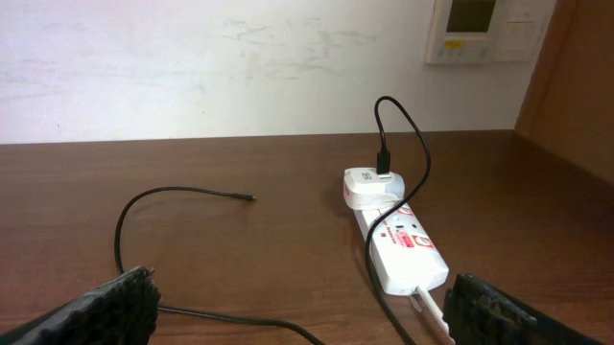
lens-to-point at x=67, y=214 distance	0.397 metres
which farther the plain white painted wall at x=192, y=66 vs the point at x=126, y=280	The plain white painted wall at x=192, y=66
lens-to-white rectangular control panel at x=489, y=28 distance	0.555 metres
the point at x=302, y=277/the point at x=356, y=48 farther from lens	The point at x=356, y=48
